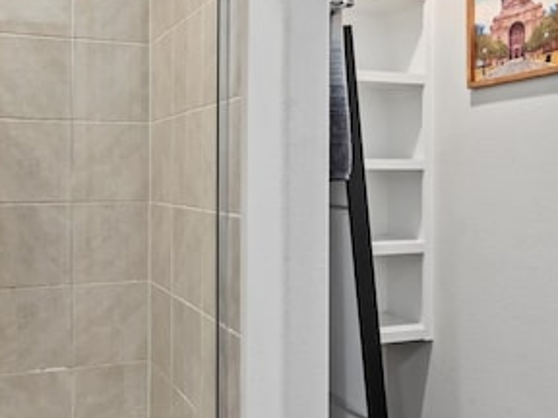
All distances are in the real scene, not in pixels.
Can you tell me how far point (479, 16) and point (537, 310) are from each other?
1002 millimetres

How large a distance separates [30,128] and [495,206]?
1546mm

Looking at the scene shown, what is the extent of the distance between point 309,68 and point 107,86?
2.41ft

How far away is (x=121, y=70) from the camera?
6.19 feet

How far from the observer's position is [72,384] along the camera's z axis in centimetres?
198

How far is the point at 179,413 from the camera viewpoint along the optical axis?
1.89 metres

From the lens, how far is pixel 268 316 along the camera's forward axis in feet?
4.84

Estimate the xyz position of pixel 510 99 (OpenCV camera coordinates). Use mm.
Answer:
(753, -365, 2291)

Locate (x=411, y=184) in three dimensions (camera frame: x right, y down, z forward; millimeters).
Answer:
(511, -100, 2706)

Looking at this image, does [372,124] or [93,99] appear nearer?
[93,99]

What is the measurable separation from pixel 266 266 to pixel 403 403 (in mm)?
1606

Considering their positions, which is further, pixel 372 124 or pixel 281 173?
pixel 372 124

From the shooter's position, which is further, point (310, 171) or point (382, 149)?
point (382, 149)

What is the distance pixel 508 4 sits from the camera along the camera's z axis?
2.26 metres

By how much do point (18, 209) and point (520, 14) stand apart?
168 cm

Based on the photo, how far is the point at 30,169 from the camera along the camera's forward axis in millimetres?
1874

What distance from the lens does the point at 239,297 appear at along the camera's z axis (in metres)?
1.58

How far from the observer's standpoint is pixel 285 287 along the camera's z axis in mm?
1425

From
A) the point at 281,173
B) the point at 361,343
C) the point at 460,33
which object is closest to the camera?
the point at 281,173

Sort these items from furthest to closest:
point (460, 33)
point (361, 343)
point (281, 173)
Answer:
point (460, 33), point (361, 343), point (281, 173)

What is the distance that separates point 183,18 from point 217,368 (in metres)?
0.93

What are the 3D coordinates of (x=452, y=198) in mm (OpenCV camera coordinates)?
(629, -44, 2562)

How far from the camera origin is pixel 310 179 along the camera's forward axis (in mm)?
1436
